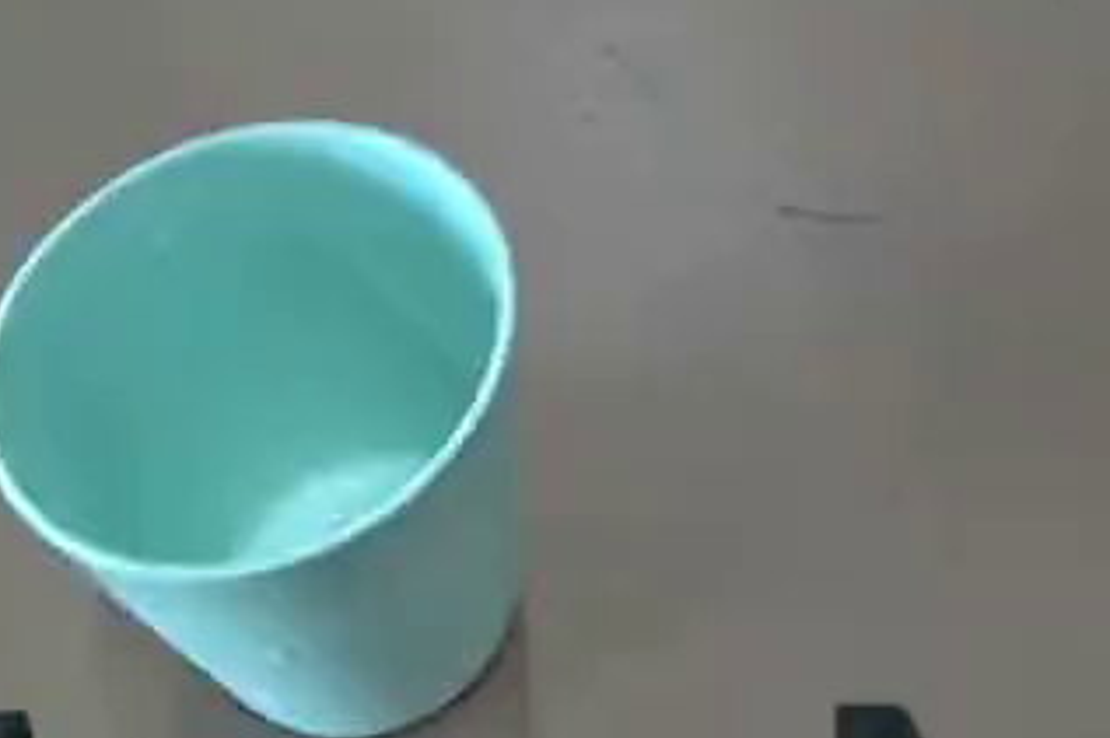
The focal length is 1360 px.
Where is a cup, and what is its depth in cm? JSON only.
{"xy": [243, 407], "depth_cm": 24.9}
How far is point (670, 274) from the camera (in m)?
0.289
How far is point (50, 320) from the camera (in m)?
0.202
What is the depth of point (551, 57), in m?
0.339
